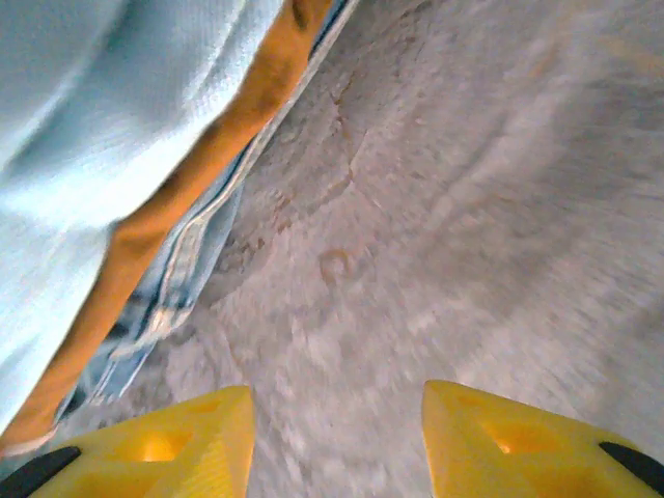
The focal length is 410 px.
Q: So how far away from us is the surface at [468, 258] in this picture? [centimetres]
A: I'd say 11.9 cm.
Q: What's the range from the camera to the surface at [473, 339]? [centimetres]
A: Maybe 12.4 cm.
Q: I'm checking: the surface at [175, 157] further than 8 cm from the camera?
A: yep
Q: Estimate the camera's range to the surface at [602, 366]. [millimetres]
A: It's about 107 mm away.
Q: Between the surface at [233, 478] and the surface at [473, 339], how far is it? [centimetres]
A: ~8.0 cm
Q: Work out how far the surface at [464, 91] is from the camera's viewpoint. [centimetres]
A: Approximately 10.8 cm.
